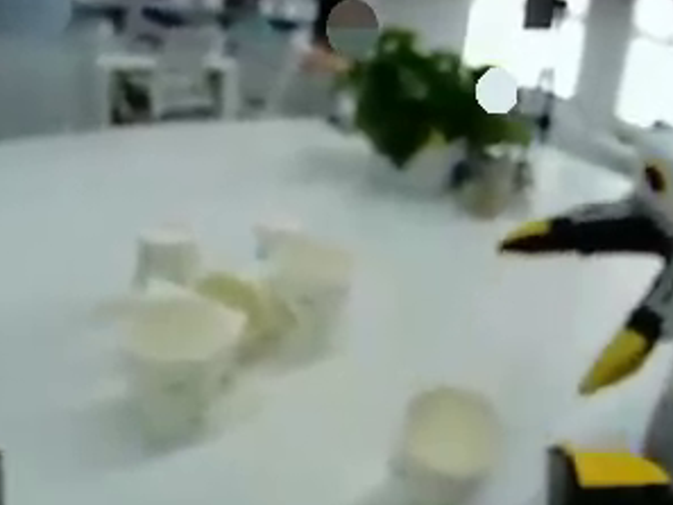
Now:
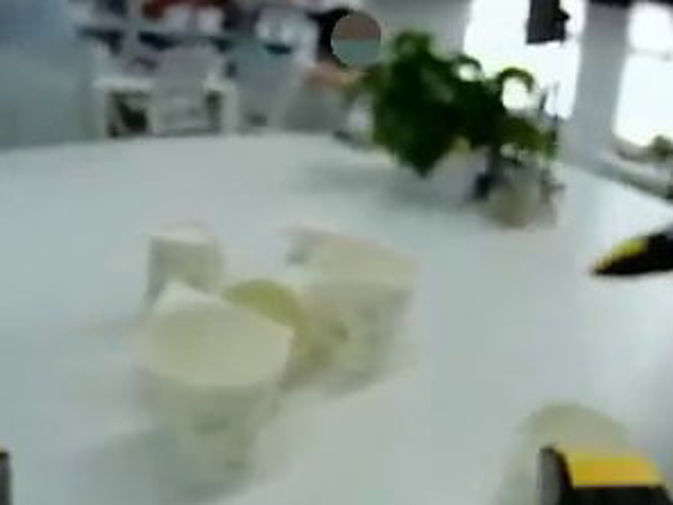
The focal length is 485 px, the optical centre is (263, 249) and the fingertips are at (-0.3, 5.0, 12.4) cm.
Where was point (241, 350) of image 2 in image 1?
[198, 335]
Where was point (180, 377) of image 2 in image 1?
[150, 355]
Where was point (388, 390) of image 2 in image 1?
[326, 368]
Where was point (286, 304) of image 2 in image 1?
[246, 296]
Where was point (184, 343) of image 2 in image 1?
[155, 328]
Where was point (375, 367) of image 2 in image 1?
[316, 349]
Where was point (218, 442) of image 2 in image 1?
[181, 402]
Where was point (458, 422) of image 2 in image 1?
[383, 397]
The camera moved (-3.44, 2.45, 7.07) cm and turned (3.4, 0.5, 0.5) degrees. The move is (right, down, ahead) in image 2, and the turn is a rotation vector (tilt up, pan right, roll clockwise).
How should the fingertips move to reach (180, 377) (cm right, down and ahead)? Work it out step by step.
In image 1: (150, 355)
Lens distortion: too large to triangulate
Depth ≈ 20.3 cm
Right of the camera ≈ -3.6 cm
Down from the camera ≈ 5.6 cm
From the fingertips = (right, down, depth) - fingertips = (-3.6, 5.6, 20.3) - (-0.3, 5.0, 12.4) = (-3.3, 0.6, 7.9) cm
If I closed now, would that point be between the fingertips? no
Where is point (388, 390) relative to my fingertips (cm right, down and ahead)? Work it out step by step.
In image 1: (326, 368)
Lens distortion: too large to triangulate
Depth ≈ 33.3 cm
Right of the camera ≈ 9.0 cm
Down from the camera ≈ 10.3 cm
From the fingertips = (right, down, depth) - fingertips = (9.0, 10.3, 33.3) - (-0.3, 5.0, 12.4) = (9.3, 5.3, 20.9) cm
If I closed now, would that point be between the fingertips? no
